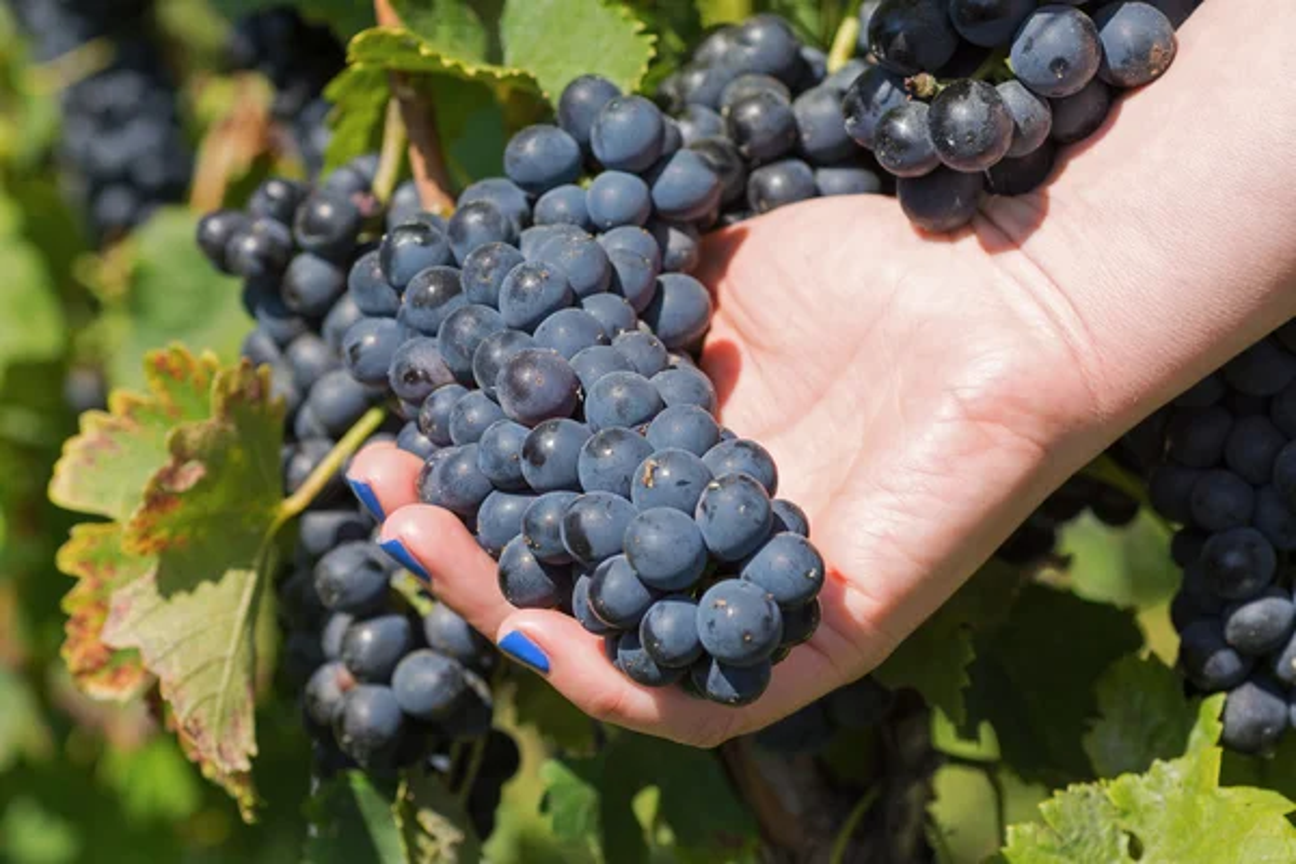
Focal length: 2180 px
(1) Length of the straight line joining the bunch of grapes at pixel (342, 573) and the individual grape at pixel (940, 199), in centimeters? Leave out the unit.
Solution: 15.7
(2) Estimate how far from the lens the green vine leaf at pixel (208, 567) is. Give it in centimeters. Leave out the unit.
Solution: 49.1
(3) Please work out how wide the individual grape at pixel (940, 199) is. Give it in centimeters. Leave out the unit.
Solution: 1.6
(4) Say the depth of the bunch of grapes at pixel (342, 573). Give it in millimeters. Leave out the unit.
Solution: 491
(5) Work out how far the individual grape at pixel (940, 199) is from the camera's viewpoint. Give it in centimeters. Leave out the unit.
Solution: 45.6
